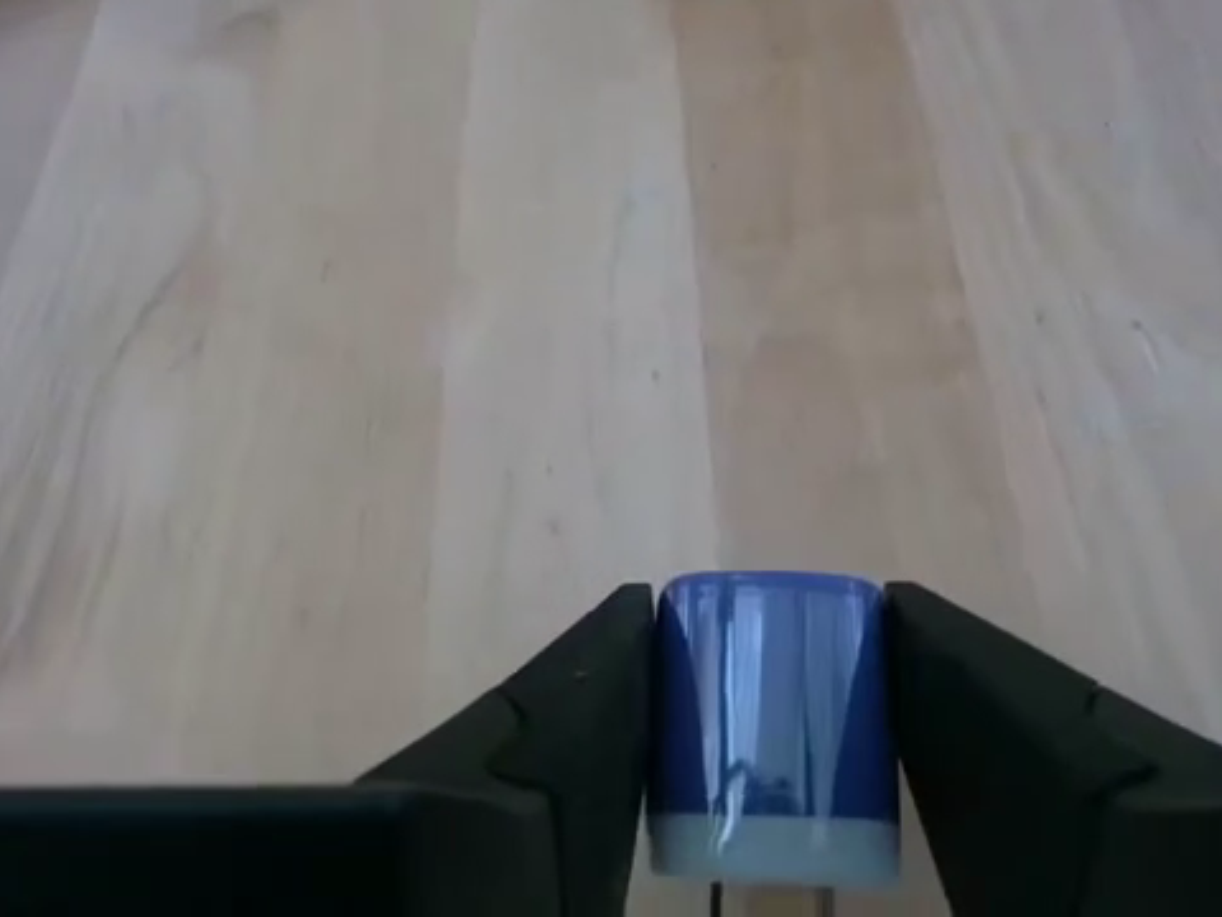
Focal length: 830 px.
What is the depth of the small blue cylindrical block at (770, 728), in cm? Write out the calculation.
Actual size ~ 2.6 cm
Edge pixels: (654, 723), (893, 734)
Apparent size = sqrt((893 - 654)**2 + (734 - 723)**2) = 239 px
Depth = focal length * actual size / apparent size = 830 * 2.6 / 239 = 9.0 cm
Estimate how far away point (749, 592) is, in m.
0.09
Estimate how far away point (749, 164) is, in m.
0.16
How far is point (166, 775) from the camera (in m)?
0.12
